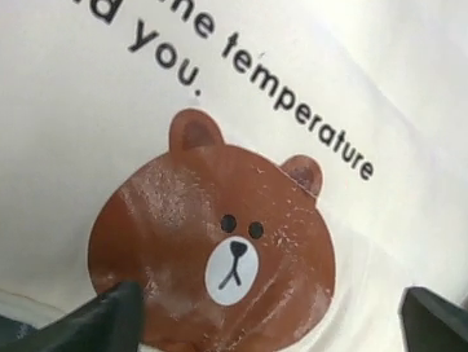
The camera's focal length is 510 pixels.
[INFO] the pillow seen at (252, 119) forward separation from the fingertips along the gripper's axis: 7 cm
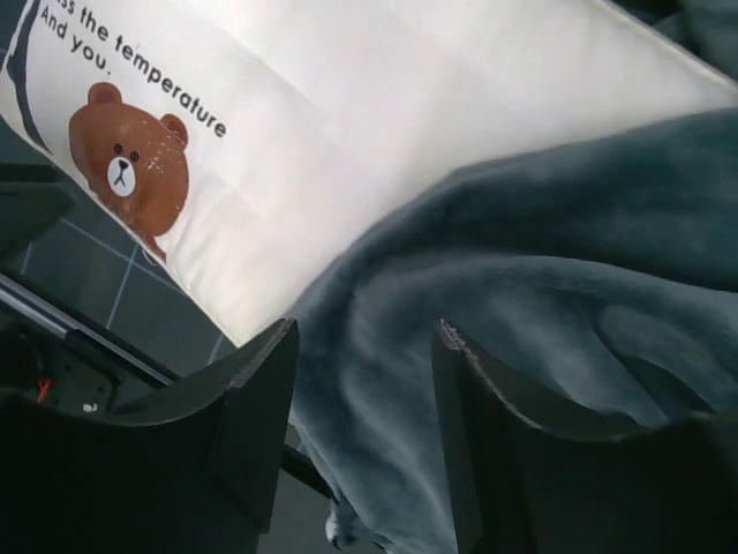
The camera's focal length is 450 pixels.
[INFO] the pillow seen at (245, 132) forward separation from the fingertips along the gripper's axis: 14 cm
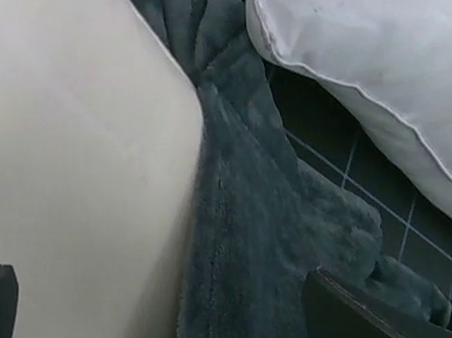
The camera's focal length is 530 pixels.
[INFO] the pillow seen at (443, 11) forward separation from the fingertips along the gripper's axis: 18 cm
